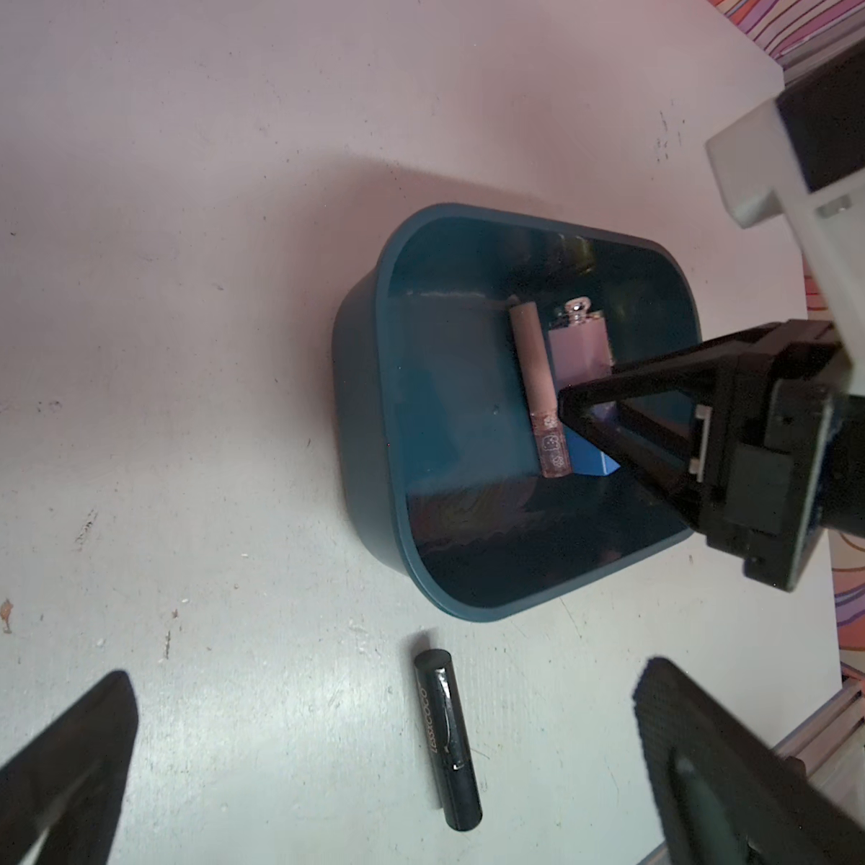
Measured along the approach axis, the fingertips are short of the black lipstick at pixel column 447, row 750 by 8.7 cm.
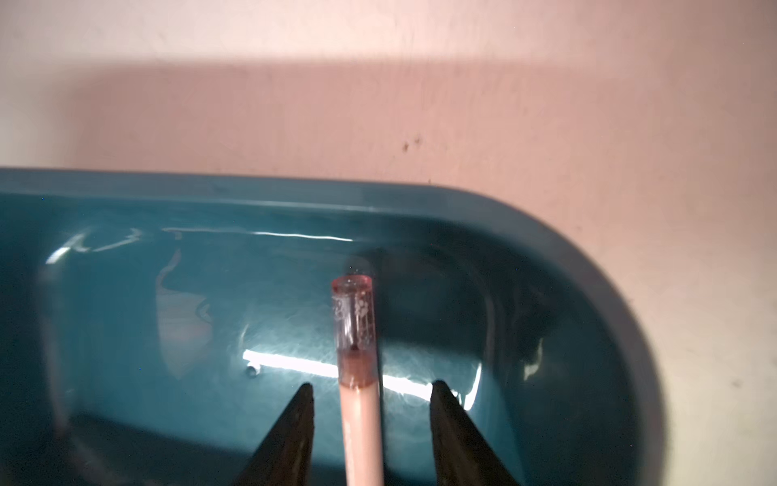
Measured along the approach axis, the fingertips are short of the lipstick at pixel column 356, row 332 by 2.6 cm.
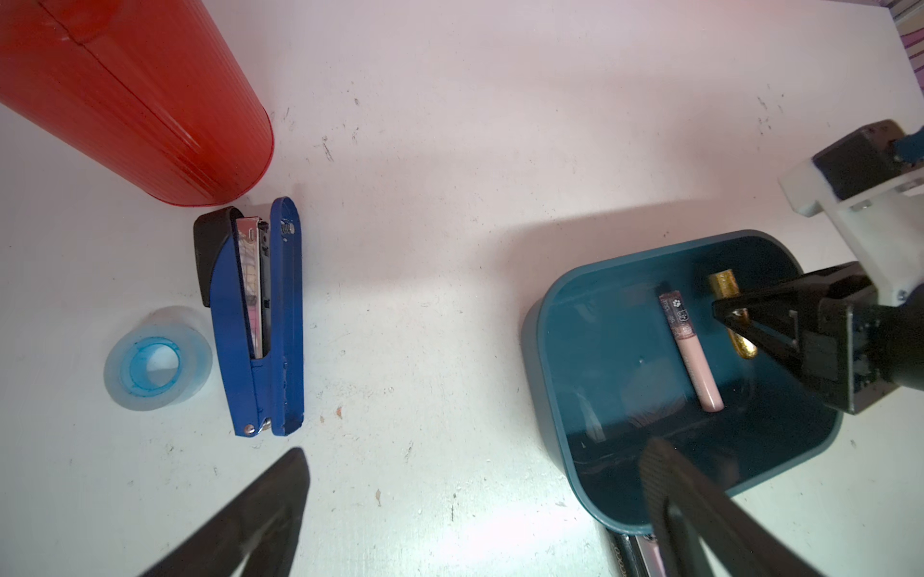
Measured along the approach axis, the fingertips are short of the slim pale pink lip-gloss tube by 17.4 cm.
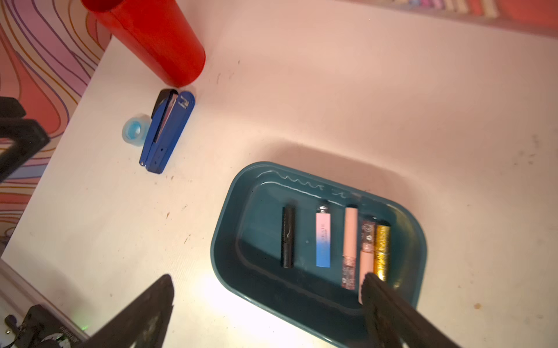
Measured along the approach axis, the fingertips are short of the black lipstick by 16.6 cm.
